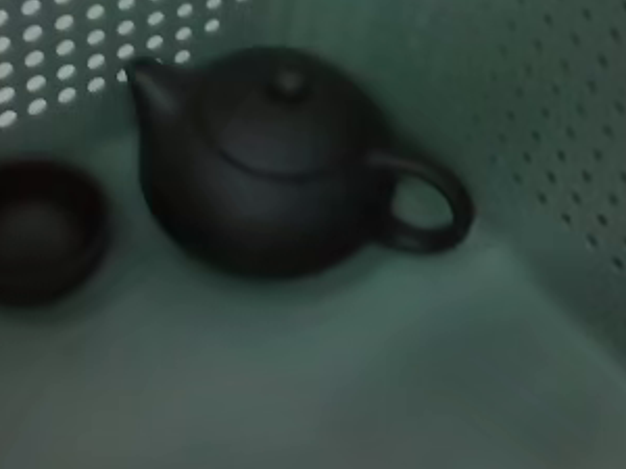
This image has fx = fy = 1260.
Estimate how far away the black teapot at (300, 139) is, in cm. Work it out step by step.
Physical span ≈ 7.1 cm
Edges: (292, 51), (312, 269)
Span in the image = √((312 − 292)² + (269 − 51)²) = 219 px
Distance from the camera = focal length × physical span / span in the image = 1260 × 7.1 / 219 = 40.8 cm
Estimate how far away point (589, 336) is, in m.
0.400
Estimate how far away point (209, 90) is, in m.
0.397
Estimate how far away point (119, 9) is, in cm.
38.5
